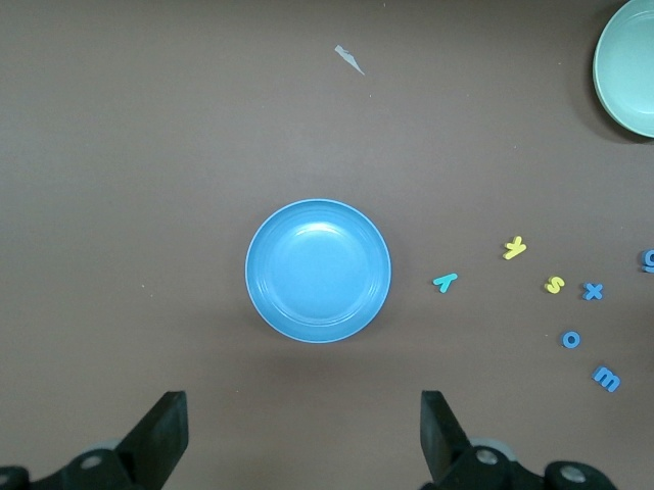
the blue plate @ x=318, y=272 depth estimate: 56 cm
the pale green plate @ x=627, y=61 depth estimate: 54 cm
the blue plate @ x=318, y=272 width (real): 20 cm
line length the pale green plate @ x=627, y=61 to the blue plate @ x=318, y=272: 52 cm
